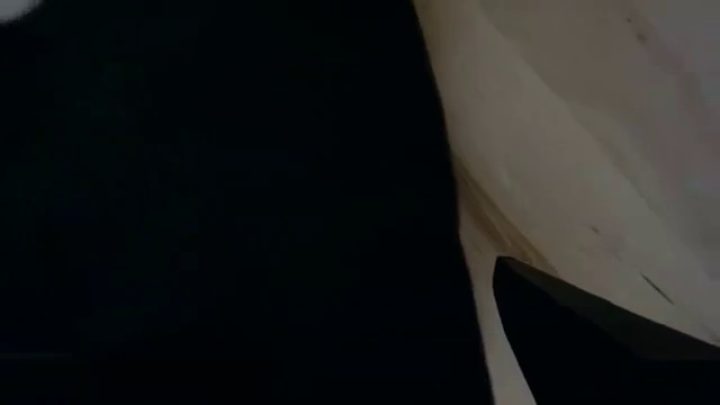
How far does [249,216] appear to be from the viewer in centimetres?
18.6

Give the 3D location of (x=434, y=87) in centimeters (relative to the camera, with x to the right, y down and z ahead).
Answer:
(3.3, -5.1, 15.9)

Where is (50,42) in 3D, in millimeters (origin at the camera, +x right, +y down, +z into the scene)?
(-185, -97, 215)

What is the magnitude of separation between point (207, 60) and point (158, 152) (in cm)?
5.7

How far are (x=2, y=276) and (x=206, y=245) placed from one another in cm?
14.4

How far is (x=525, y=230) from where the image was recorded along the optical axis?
150 mm

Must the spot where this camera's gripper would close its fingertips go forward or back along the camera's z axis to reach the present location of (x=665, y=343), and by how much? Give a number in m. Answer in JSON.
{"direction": "back", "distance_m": 0.052}

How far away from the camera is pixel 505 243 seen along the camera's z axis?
15.3 cm

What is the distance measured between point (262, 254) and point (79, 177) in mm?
125

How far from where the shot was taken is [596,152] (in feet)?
0.462

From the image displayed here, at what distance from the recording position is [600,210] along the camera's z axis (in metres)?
0.141

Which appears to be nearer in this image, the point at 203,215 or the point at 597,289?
the point at 597,289

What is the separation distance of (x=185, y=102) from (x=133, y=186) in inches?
2.21

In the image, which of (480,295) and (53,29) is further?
(53,29)

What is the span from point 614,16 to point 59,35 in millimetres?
287

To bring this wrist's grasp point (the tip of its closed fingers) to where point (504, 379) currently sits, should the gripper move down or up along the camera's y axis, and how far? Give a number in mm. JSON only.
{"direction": "down", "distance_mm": 57}

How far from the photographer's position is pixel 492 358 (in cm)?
15.7

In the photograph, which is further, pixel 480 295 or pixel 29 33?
pixel 29 33

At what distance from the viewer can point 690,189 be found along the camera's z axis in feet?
0.432

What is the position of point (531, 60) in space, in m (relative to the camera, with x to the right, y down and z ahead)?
(0.070, -0.059, 0.147)

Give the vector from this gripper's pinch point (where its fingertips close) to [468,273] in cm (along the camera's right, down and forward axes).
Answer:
(3.7, 1.2, 4.9)

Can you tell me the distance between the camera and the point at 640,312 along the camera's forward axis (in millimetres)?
138

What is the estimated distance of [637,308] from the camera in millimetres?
138

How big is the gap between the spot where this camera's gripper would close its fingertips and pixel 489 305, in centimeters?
7.0

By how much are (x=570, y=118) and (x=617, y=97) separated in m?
0.017
